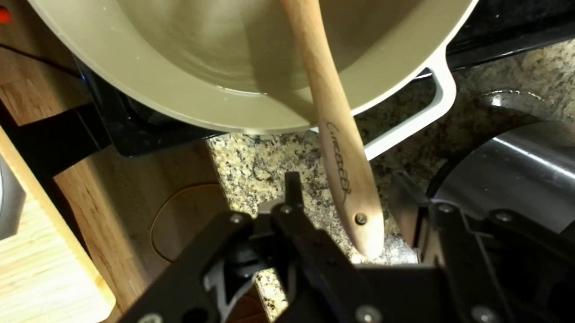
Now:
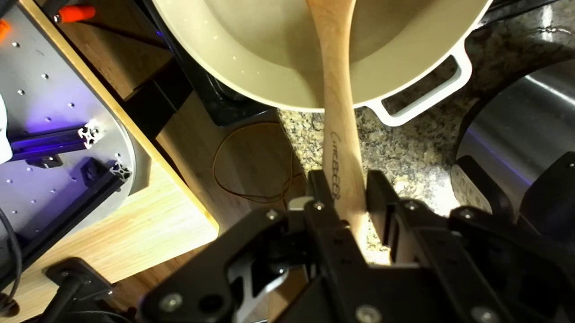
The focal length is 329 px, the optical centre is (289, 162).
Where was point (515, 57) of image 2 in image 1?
[485, 117]
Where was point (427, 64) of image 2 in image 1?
[397, 72]
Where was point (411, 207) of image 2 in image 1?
on the gripper
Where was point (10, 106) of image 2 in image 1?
out of view
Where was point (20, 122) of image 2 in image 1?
out of view
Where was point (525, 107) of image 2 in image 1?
[503, 168]
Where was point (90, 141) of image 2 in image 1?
out of view
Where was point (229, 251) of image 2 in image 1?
on the gripper
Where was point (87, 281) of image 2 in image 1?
out of view
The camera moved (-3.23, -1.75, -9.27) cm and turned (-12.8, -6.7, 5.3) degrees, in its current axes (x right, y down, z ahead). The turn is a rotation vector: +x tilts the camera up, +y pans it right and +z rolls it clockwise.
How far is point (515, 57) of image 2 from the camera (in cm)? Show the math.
In image 1: (485, 117)
Lens distortion: small
Corrected for the turn = (485, 117) rotated by (12.8, 6.7, -5.3) degrees = (548, 8)
Parallax in y = 8 - 57 = -49 px
Pixels from centre = 8 - 162 = -154 px
Depth = (focal length * move down - pixels from centre * move ahead) / parallax = (329 * (-1.75) - (-154) * (-9.27)) / (-49) = (-575.75 - 1427.58) / (-49) = -2003.33 / (-49) = 40.9 cm
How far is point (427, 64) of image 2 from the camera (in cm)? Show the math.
In image 1: (397, 72)
Lens distortion: small
Corrected for the turn = (397, 72) rotated by (12.8, 6.7, -5.3) degrees = (441, -34)
Parallax in y = -34 - 64 = -98 px
Pixels from centre = -34 - 162 = -196 px
Depth = (focal length * move down - pixels from centre * move ahead) / parallax = (329 * (-1.75) - (-196) * (-9.27)) / (-98) = (-575.75 - 1816.92) / (-98) = -2392.67 / (-98) = 24.4 cm
